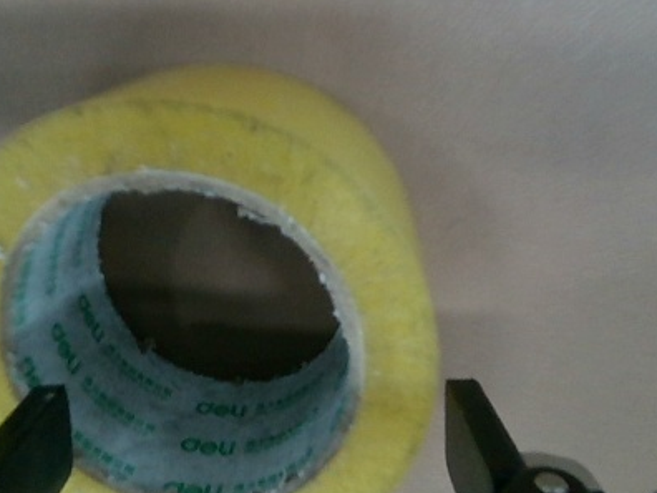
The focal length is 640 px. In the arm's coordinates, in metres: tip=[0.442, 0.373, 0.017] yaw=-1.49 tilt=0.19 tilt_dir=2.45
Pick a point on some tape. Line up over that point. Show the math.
Tape: pixel (194, 463)
Spot straight below the gripper: (268, 362)
Error right in the picture ≈ -0.013 m
Error up in the picture ≈ -0.011 m
Picture right, in the arm's axes = (cos(yaw), sin(yaw)) = (cos(-1.49), sin(-1.49)) = (0.081, -0.997)
Picture up, in the arm's axes = (-sin(yaw), cos(yaw)) = (0.997, 0.081)
Move = error right · picture right + error up · picture up = -0.013 · (0.081, -0.997) + (-0.011) · (0.997, 0.081) = (-0.012, 0.012) m
New position = tip + move = (0.442, 0.373) + (-0.012, 0.012) = (0.430, 0.385) m
Distance to move = √((-0.012)² + 0.012²) = 0.017 m
Lined up before the move (within 0.02 m)? 0.017 < 0.02, so yes
